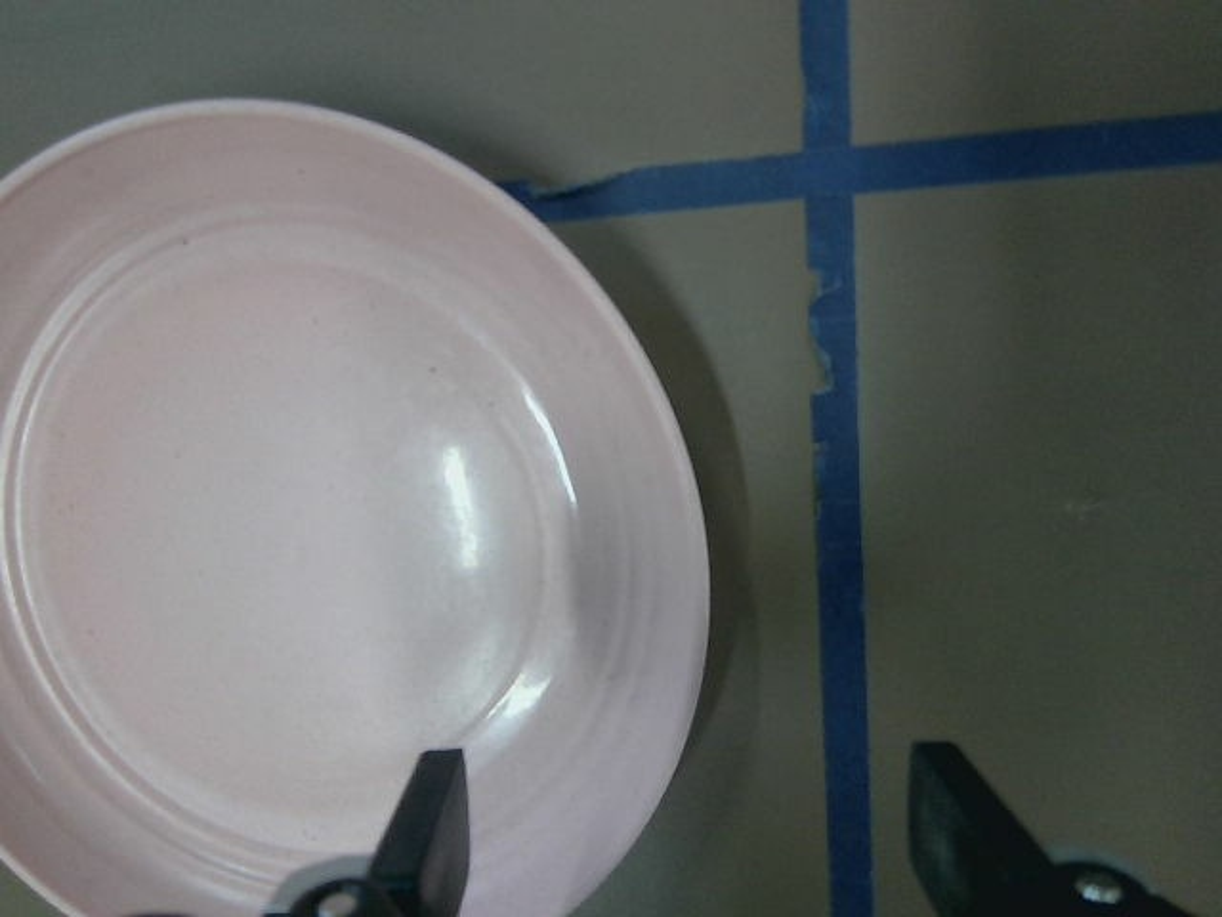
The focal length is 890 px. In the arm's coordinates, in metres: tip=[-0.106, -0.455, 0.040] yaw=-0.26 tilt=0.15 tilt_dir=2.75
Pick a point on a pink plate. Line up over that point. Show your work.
Pink plate: pixel (354, 507)
Spot straight below the gripper: (696, 720)
Gap right in the image ≈ -0.081 m
Gap up in the image ≈ 0.044 m
Image right, in the arm's axes = (cos(yaw), sin(yaw)) = (cos(-0.26), sin(-0.26)) = (0.966, -0.257)
Image up, in the arm's axes = (-sin(yaw), cos(yaw)) = (0.257, 0.966)
Move = gap right × image right + gap up × image up = -0.081 × (0.966, -0.257) + 0.044 × (0.257, 0.966) = (-0.067, 0.063) m
Target = tip + move = (-0.106, -0.455) + (-0.067, 0.063) = (-0.173, -0.392) m
Length of the move = √((-0.067)² + 0.063²) = 0.092 m
Already lined up (within 0.02 m)? 0.092 ≥ 0.02, so no
